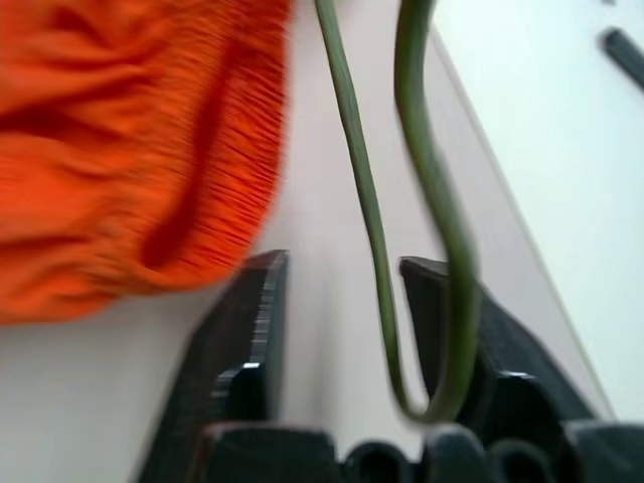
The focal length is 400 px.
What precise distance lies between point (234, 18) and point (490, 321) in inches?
3.64

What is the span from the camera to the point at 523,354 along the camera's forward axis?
64 millimetres

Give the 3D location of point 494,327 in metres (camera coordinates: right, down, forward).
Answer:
(0.030, 0.015, 0.068)

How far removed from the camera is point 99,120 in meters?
0.103

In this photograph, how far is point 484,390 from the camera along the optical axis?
62 millimetres

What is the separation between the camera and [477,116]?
0.931ft

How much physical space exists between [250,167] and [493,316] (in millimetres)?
68

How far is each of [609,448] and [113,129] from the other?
0.384 ft

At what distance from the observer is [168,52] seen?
102 mm

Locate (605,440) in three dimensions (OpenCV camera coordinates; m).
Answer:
(0.037, 0.026, 0.051)

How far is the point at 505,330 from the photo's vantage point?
6.8 centimetres

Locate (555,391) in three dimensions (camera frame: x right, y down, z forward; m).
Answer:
(0.036, 0.023, 0.060)

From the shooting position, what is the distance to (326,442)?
0.054 m

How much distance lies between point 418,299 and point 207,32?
0.084 metres

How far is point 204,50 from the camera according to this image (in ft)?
0.332

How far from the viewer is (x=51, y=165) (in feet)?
0.320

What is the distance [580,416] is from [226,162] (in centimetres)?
8.9

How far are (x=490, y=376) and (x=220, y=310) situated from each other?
4.5cm
